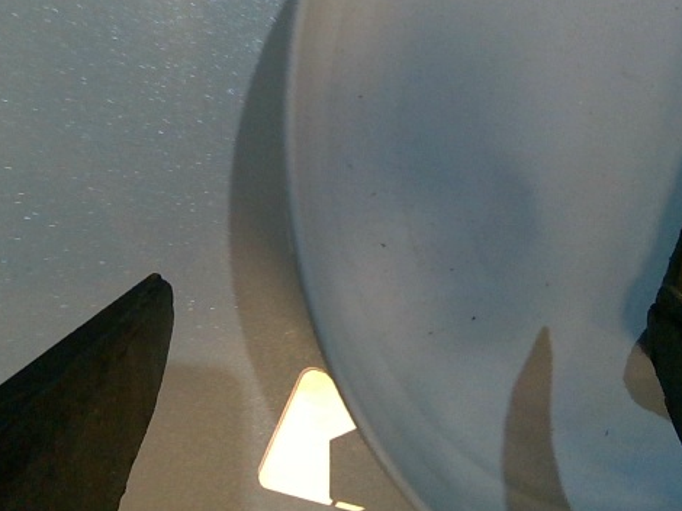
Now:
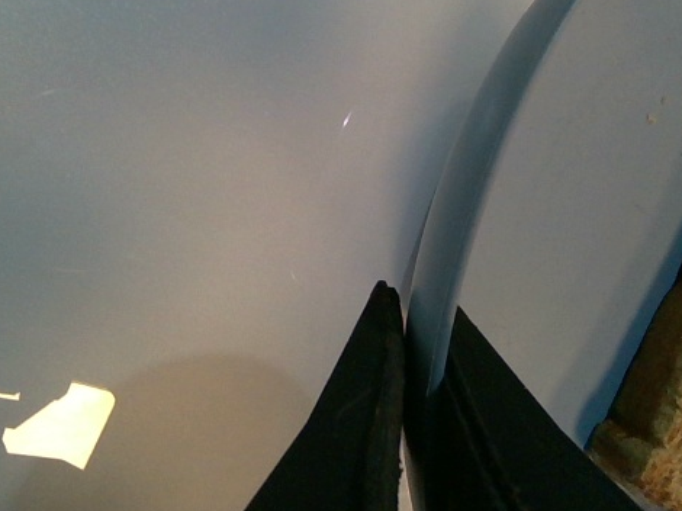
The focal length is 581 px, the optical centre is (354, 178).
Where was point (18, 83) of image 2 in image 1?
out of view
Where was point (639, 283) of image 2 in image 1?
moved
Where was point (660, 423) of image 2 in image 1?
moved
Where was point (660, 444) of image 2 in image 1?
moved
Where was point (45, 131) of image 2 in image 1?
out of view
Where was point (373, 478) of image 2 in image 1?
on the gripper
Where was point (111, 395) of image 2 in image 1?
out of view
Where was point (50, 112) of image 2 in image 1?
out of view
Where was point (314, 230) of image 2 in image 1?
out of view
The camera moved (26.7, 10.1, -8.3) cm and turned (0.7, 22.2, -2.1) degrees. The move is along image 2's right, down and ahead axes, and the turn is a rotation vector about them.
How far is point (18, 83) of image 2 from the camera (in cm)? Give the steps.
In image 1: out of view, so can't triangulate
Depth by eye ≈ 30.9 cm
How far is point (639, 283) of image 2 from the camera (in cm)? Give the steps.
In image 1: it moved, so can't triangulate
Depth by eye ≈ 14.8 cm
